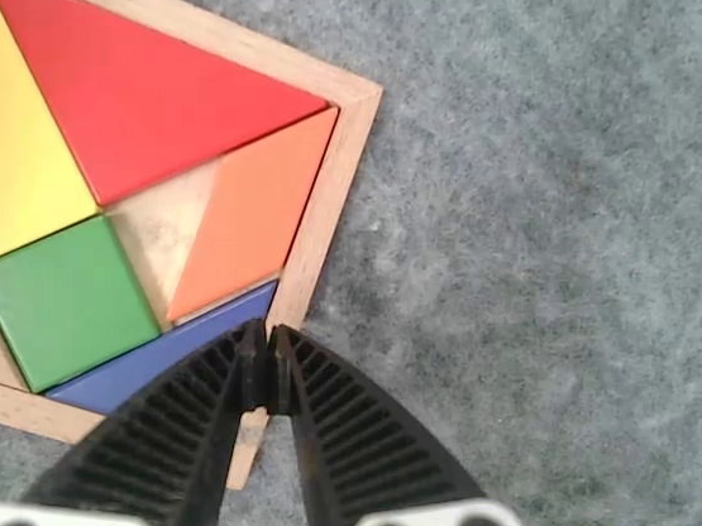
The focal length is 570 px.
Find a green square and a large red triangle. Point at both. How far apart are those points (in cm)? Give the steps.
Green square: at (65, 297), depth ~ 14.9 cm
Large red triangle: at (147, 105), depth ~ 15.2 cm
Gap in the image plane ~ 5.5 cm
Depth gap = 15.2 - 14.9 = 0.3 cm
Straight-line distance = sqrt(gap in the image plane**2 + depth gap**2) = sqrt(5.5**2 + 0.3**2) = 5.5 cm
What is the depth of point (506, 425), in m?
0.18
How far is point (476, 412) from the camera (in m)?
0.18
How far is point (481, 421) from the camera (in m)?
0.18
